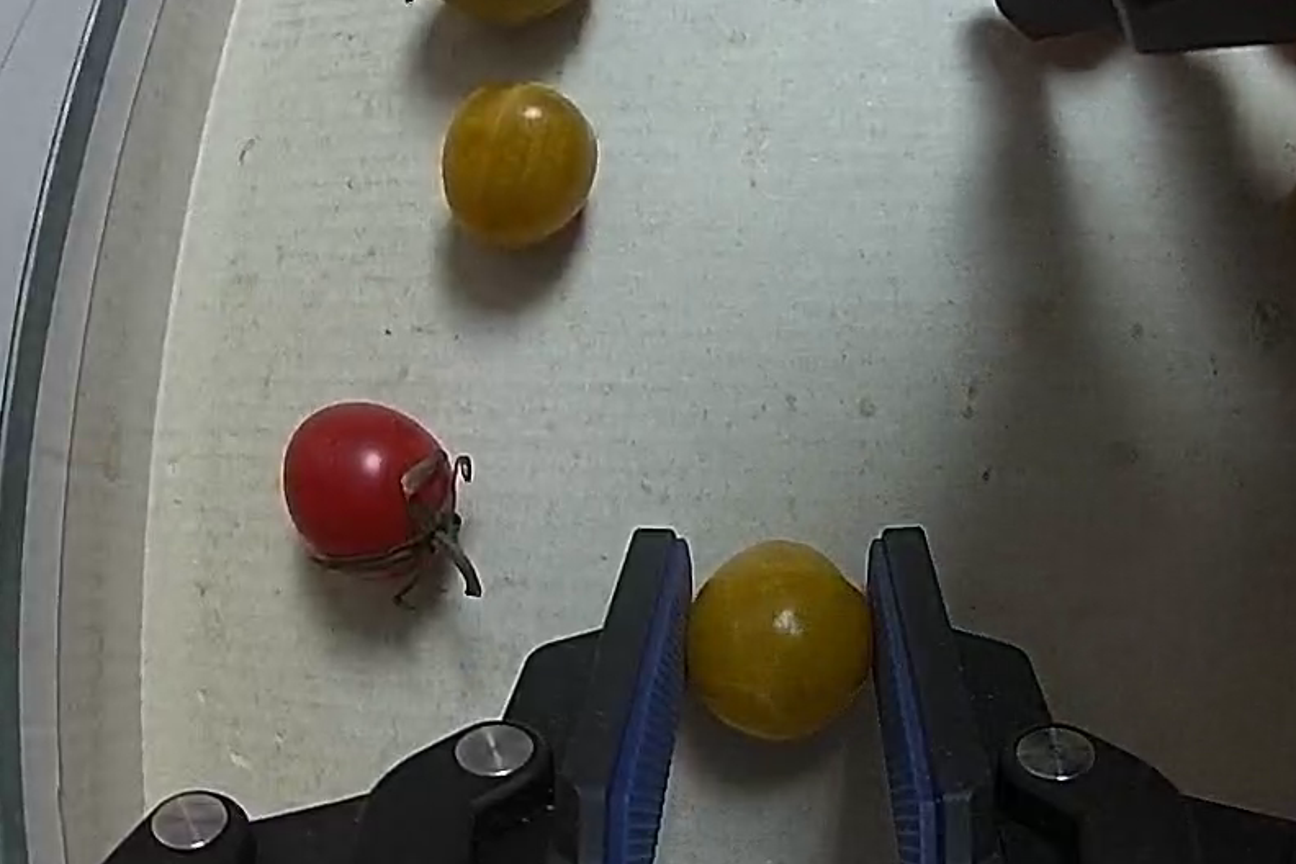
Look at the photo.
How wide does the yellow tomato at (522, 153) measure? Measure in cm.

2.0 cm

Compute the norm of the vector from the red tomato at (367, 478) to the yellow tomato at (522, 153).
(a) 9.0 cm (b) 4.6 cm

(b) 4.6 cm

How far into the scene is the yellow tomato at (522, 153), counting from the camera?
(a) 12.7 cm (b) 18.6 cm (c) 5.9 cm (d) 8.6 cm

(a) 12.7 cm

